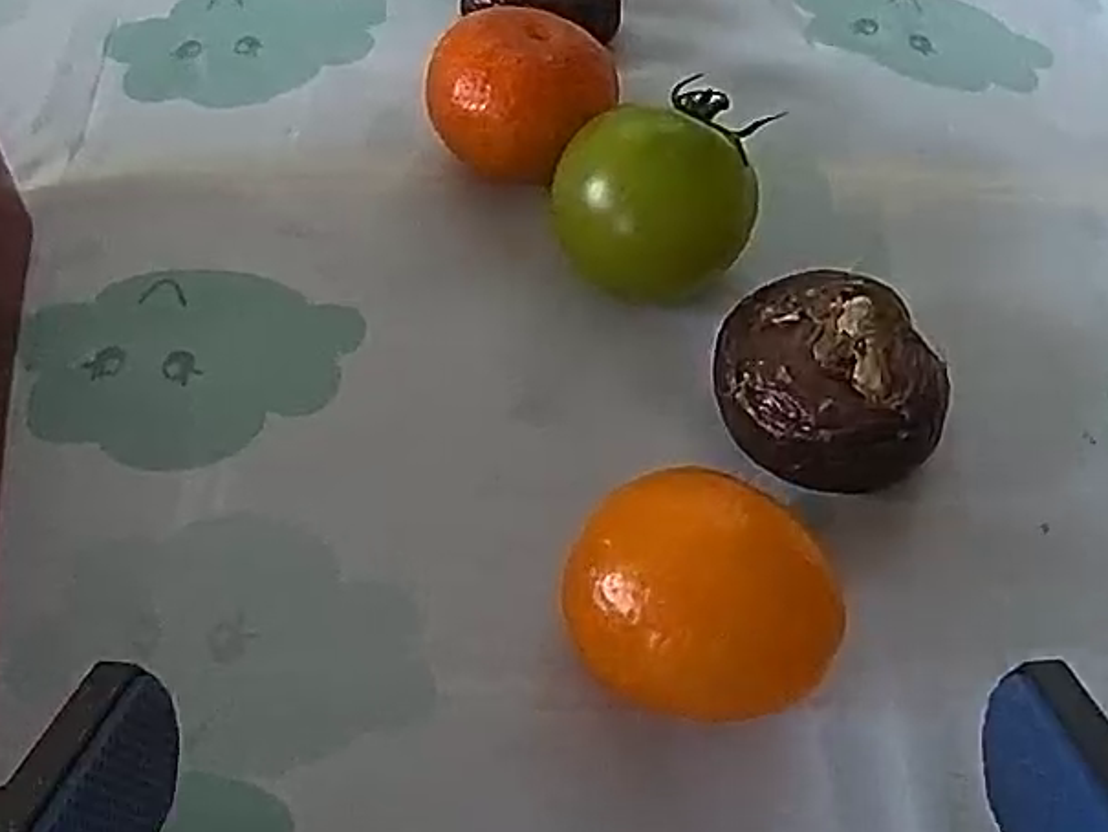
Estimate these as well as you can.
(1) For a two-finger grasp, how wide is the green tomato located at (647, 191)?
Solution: The width of the green tomato located at (647, 191) is 3.5 cm.
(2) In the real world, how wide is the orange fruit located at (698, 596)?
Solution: The orange fruit located at (698, 596) is roughly 3.9 cm across.
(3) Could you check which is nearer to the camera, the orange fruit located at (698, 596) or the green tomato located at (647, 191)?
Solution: Comparing the orange fruit located at (698, 596) with the green tomato located at (647, 191), the nearer to the camera is the orange fruit.
